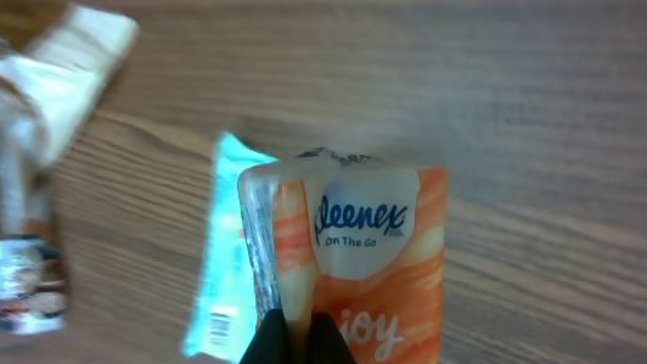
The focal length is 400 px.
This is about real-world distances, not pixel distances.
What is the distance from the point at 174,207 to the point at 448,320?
16.9 cm

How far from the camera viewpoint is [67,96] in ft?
0.746

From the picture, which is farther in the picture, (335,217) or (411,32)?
(411,32)

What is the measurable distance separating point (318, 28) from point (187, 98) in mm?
87

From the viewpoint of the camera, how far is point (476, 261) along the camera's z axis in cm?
20.9

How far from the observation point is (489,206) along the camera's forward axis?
0.683ft

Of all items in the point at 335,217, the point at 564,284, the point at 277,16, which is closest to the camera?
the point at 335,217

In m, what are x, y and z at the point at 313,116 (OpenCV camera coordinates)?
(-0.006, -0.037, 0.223)

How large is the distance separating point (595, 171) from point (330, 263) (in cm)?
17.6

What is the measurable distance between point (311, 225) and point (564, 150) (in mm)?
172

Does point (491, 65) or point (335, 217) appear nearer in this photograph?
point (335, 217)

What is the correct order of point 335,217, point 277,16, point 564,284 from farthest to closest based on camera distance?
point 277,16 → point 564,284 → point 335,217

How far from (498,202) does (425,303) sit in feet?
0.417

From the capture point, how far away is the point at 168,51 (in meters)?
0.238

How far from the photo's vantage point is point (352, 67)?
220mm

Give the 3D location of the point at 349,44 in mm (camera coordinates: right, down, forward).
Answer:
(14, -76, 220)

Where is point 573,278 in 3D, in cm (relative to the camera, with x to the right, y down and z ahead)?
(12.5, 4.8, 20.2)

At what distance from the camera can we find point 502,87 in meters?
0.207

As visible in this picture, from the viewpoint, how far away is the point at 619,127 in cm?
19.9

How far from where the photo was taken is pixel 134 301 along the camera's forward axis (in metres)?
0.240

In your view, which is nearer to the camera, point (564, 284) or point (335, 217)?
point (335, 217)

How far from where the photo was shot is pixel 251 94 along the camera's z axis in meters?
0.229

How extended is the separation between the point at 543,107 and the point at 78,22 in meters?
0.272
